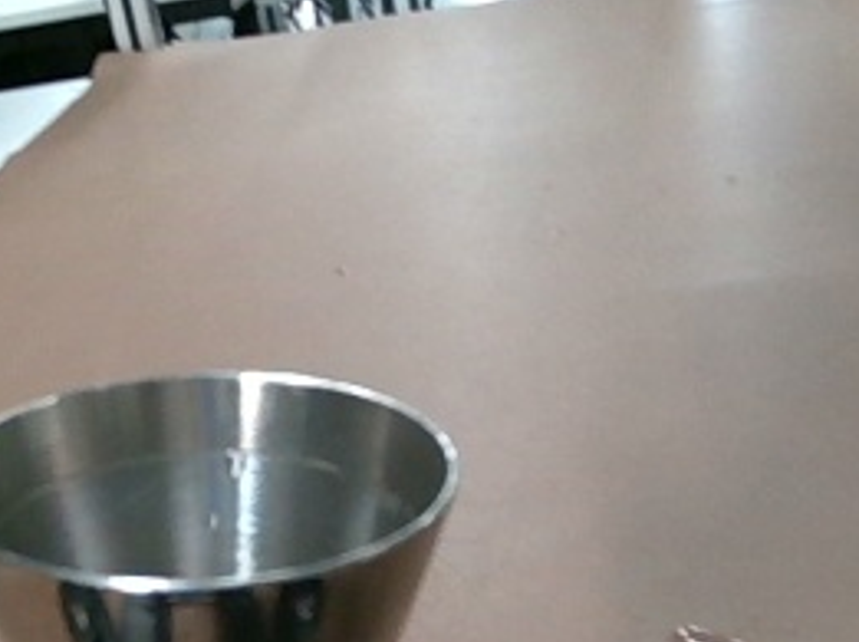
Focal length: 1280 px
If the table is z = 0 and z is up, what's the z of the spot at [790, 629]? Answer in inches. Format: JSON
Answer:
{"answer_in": 0.0}
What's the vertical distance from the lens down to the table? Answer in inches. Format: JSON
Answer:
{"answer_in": 9.4}
